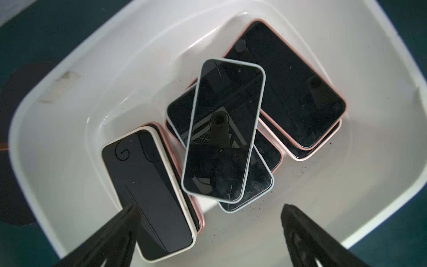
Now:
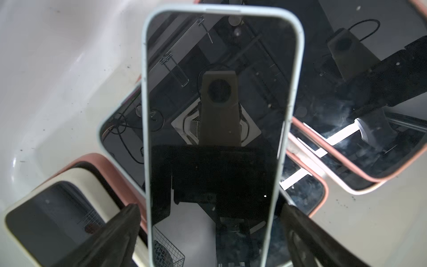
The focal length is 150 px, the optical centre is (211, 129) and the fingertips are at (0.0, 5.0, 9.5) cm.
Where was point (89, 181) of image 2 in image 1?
[156, 134]
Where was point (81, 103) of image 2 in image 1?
[149, 96]
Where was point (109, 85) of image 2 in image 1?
[168, 88]
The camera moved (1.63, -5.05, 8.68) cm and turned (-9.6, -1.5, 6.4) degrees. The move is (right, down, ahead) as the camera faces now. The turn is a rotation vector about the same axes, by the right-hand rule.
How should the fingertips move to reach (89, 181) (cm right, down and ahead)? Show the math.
Match in image 1: (156, 134)
Lens distortion: small
Without the rotation = (156, 134) rotated by (9.6, 1.5, -6.4) degrees = (160, 115)
Disparity in x = 160 - 89 = 71 px
Pixels from centre = 160 - 211 = -51 px
Depth = (focal length * move right - pixels from centre * move ahead) / disparity = (150 * 1.63 - (-51) * 8.68) / 71 = (244.5 - (-442.68)) / 71 = 687.18 / 71 = 9.7 cm
Right of the camera ~ -7.9 cm
Down from the camera ~ 3.2 cm
Offset = (right, down, depth) - fingertips = (-7.9, 3.2, 9.7) - (0.0, 5.0, 9.5) = (-7.9, -1.8, 0.2) cm
Is that point where the fingertips would close? no
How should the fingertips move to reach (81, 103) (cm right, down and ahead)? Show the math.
Match in image 1: (149, 96)
Lens distortion: small
Without the rotation = (149, 96) rotated by (9.6, 1.5, -6.4) degrees = (146, 76)
Disparity in x = 146 - 81 = 65 px
Pixels from centre = 146 - 211 = -65 px
Depth = (focal length * move right - pixels from centre * move ahead) / disparity = (150 * 1.63 - (-65) * 8.68) / 65 = (244.5 - (-564.2)) / 65 = 808.7 / 65 = 12.4 cm
Right of the camera ~ -10.8 cm
Down from the camera ~ -2.0 cm
Offset = (right, down, depth) - fingertips = (-10.8, -2.0, 12.4) - (0.0, 5.0, 9.5) = (-10.8, -7.0, 2.9) cm
Is that point where the fingertips would close? no
